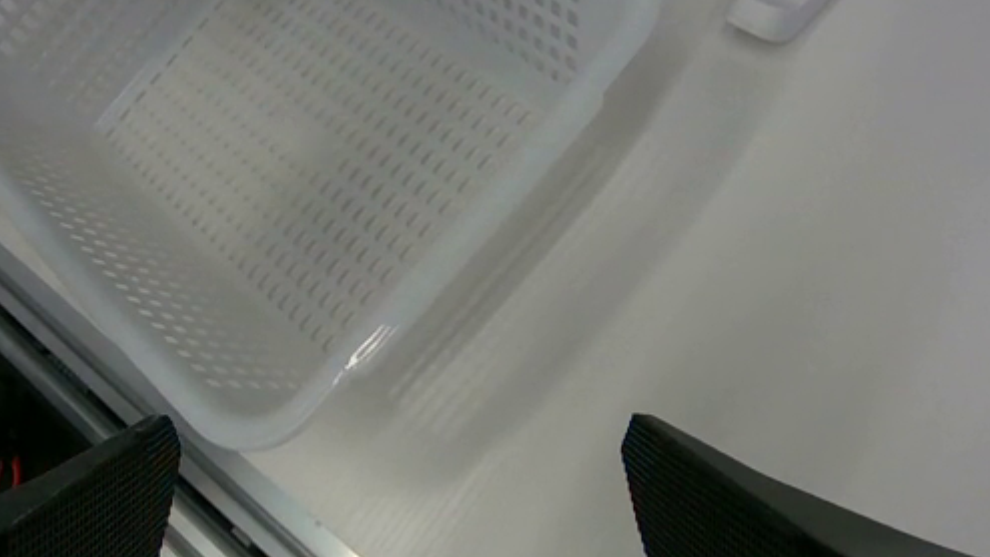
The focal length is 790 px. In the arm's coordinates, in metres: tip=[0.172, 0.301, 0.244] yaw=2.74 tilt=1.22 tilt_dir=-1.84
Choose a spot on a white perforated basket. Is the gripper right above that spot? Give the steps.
White perforated basket: at (261, 123)
Going straight down, the gripper lands at: (581, 528)
Gap right in the image ≈ -0.170 m
Gap up in the image ≈ 0.245 m
Image right, in the arm's axes = (cos(yaw), sin(yaw)) = (cos(2.74), sin(2.74)) = (-0.920, 0.391)
Image up, in the arm's axes = (-sin(yaw), cos(yaw)) = (-0.391, -0.920)
Move = gap right * image right + gap up * image up = -0.170 * (-0.920, 0.391) + 0.245 * (-0.391, -0.920) = (0.061, -0.292) m
Target = tip + move = (0.172, 0.301) + (0.061, -0.292) = (0.233, 0.009) m
Length of the move = sqrt(0.061^2 + (-0.292)^2) = 0.298 m
Lined up (within 0.02 m)? 0.298 >= 0.02, so no
